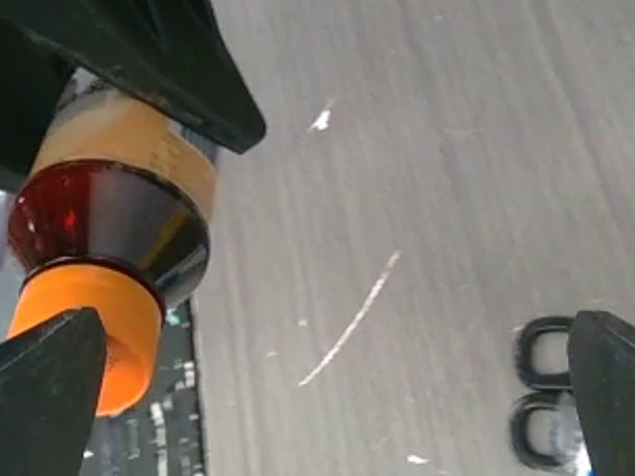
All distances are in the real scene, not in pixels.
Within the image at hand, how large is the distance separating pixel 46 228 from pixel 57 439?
0.057 metres

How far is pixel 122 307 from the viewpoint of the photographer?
162 millimetres

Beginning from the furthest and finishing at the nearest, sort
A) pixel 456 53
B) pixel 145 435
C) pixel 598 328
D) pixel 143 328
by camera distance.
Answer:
1. pixel 145 435
2. pixel 456 53
3. pixel 143 328
4. pixel 598 328

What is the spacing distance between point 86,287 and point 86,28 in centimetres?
5.5

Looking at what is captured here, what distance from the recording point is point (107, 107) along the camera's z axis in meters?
0.191

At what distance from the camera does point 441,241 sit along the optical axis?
0.384 metres

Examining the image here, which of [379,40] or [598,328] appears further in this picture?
[379,40]

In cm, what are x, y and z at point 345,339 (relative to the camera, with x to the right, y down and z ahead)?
(1.4, 4.9, 39.7)

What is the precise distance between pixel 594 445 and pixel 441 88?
29.9 cm

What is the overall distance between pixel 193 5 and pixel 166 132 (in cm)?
4.3

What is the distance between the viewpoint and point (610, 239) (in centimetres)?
33.9

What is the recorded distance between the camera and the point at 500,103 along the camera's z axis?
1.285 feet

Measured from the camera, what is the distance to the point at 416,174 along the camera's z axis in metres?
0.405

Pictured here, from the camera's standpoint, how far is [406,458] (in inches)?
14.16

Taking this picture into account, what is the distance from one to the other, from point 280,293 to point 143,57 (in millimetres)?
253

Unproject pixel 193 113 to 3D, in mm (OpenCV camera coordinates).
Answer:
(-30, -30, 199)

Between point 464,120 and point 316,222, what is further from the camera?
point 316,222

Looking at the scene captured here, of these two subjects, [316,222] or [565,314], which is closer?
[565,314]

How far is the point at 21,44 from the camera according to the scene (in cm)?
23.3

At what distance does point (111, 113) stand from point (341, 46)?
29.0 cm

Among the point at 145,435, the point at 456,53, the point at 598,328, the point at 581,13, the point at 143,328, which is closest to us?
the point at 598,328

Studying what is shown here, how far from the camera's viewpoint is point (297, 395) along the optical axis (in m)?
0.401

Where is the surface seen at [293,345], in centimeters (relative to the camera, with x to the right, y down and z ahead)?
(-1.2, 5.4, 41.3)
